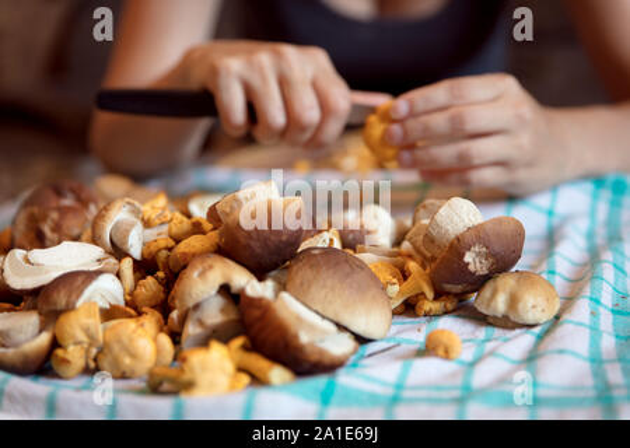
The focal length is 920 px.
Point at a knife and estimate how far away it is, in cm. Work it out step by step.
Position in the image: (205, 102)
Edges: (95, 102), (387, 100)
Size in the image = sqrt((387 - 95)**2 + (102 - 100)**2) = 292 px
Actual size ~ 20.4 cm
Depth = focal length * actual size / size in the image = 920 * 20.4 / 292 = 64.3 cm
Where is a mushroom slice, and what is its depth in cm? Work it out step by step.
Position in the image: (291, 331)
Edges: (241, 297), (343, 363)
Size in the image = sqrt((343 - 241)**2 + (363 - 297)**2) = 121 px
Actual size ~ 5.8 cm
Depth = focal length * actual size / size in the image = 920 * 5.8 / 121 = 44.1 cm
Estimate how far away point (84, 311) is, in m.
0.445
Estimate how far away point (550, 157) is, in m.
0.662
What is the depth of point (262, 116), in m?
0.648
